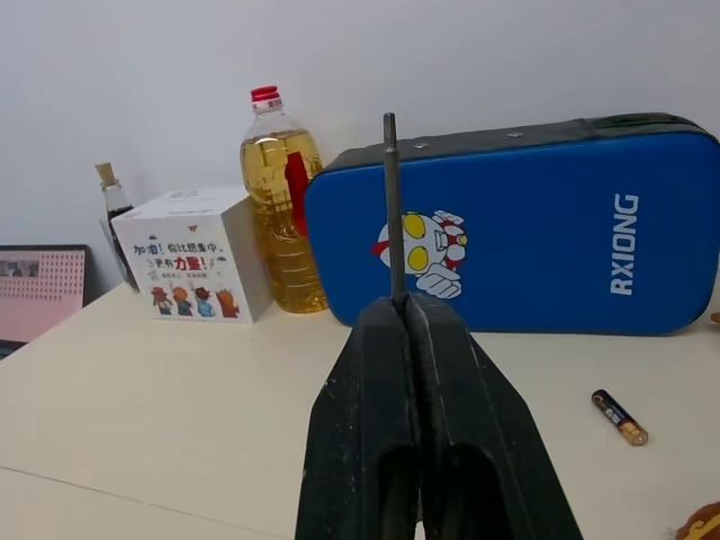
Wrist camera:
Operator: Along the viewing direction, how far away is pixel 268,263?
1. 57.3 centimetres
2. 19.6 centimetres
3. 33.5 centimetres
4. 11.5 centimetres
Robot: 1
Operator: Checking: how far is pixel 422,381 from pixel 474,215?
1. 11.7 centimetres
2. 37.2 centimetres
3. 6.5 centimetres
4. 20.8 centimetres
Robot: 2
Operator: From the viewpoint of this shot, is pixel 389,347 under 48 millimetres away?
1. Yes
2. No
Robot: 2
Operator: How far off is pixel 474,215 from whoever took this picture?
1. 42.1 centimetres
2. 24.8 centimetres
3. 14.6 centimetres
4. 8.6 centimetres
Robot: 1
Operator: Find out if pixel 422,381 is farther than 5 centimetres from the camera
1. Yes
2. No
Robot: 1
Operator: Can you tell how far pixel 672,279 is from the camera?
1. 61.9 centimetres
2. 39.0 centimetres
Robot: 2
